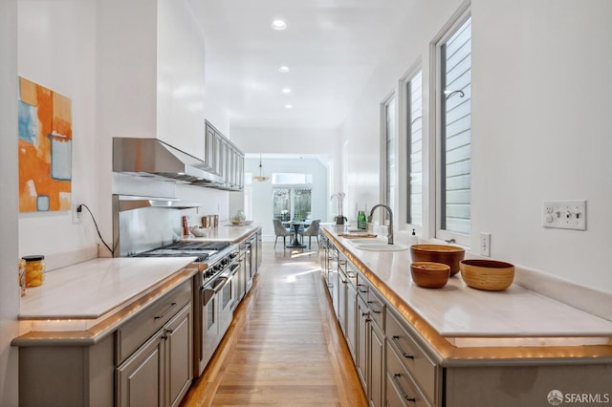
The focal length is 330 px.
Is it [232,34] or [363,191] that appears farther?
[363,191]

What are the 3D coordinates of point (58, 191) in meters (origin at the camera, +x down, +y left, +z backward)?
(-0.07, 1.46, -1.95)

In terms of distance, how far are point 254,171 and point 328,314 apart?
8.36m

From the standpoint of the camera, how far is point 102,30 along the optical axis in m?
2.36

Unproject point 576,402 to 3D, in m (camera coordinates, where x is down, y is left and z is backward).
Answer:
(0.59, -0.80, -0.98)

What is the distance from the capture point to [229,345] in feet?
9.78

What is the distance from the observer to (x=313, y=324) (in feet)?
11.6

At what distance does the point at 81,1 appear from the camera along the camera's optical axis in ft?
7.12

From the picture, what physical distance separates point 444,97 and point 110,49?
247 cm

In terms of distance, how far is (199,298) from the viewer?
2326 mm

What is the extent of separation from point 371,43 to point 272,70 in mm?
1476

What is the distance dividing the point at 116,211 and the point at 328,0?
2482mm

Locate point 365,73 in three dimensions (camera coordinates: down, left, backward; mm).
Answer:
(-1833, -839, -4648)

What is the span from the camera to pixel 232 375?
2.46m

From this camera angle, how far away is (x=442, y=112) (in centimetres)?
252

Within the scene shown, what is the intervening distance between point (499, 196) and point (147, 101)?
2346 millimetres

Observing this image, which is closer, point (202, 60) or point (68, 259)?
point (68, 259)

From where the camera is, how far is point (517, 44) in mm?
1516

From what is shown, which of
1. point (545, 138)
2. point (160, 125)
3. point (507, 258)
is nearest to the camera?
point (545, 138)

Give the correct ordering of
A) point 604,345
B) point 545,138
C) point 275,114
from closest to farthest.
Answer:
point 604,345
point 545,138
point 275,114

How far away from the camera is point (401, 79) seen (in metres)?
3.38

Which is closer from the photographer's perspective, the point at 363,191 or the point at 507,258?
the point at 507,258

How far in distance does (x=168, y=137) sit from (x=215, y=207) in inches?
128
